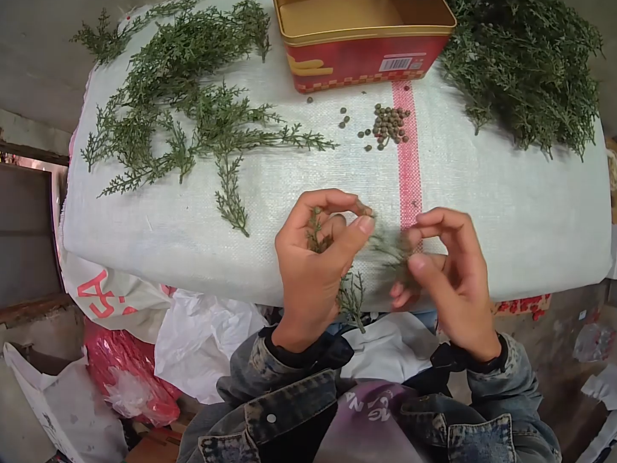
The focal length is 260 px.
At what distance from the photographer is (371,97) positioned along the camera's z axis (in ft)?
0.987

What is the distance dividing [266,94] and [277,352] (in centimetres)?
31.4

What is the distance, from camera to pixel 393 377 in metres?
0.374

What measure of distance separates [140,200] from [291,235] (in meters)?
0.245

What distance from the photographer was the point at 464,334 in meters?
0.199

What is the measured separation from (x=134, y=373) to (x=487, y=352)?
1288mm

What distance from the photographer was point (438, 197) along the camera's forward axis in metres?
0.298

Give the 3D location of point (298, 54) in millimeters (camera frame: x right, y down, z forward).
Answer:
(-12, -176, 219)

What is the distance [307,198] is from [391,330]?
0.272 meters

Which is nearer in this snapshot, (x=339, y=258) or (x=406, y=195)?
(x=339, y=258)

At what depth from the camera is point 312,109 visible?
307mm

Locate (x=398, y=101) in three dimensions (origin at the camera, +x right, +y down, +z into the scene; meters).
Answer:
(0.117, -0.169, 0.299)

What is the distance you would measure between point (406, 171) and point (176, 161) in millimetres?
286

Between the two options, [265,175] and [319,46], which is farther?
[265,175]

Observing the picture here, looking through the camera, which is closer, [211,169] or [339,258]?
[339,258]

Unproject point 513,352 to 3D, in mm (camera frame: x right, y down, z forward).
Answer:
(263, 163, 235)

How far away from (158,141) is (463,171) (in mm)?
424

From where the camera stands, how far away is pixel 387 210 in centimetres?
30.2

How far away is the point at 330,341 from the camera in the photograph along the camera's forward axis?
280mm

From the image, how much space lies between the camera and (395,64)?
25.4cm

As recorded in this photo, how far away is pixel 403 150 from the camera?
30.0 centimetres
